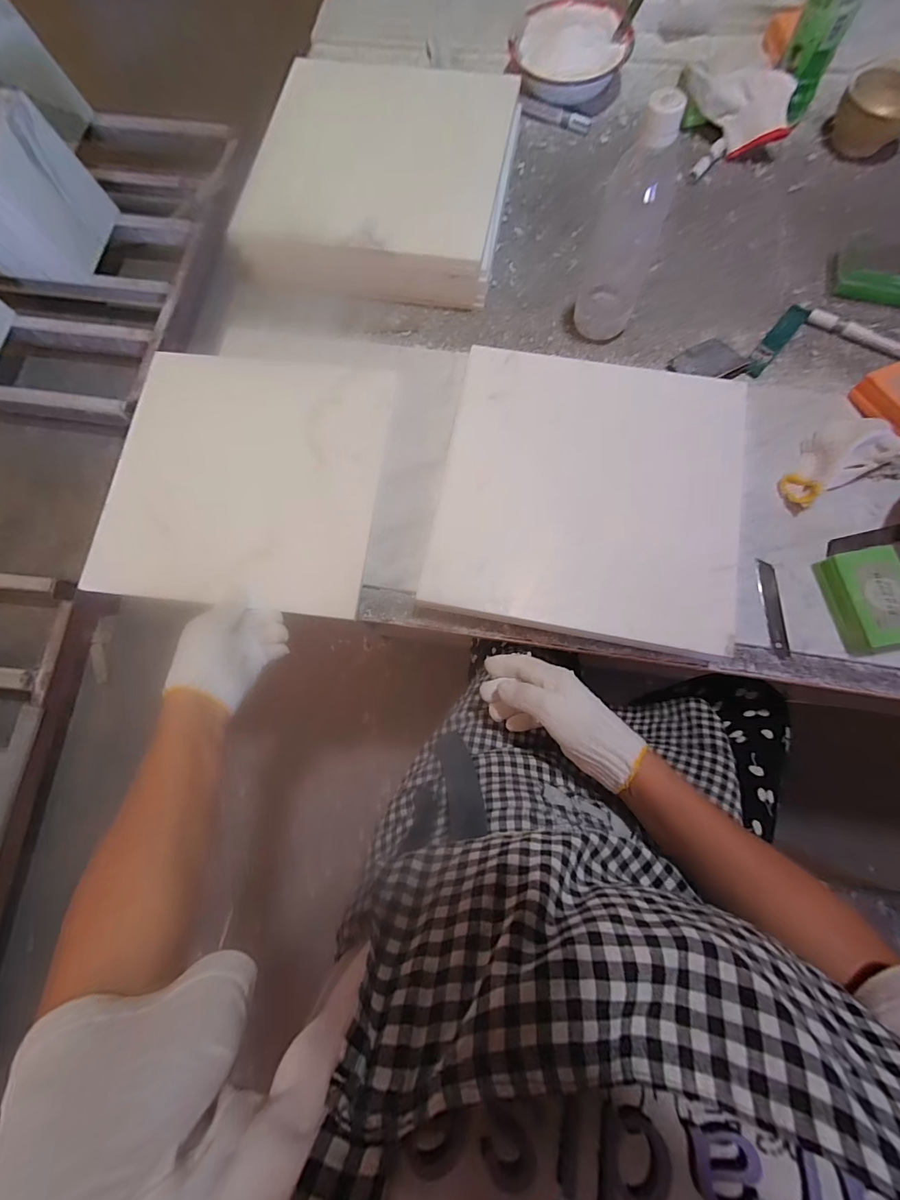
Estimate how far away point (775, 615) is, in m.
0.454
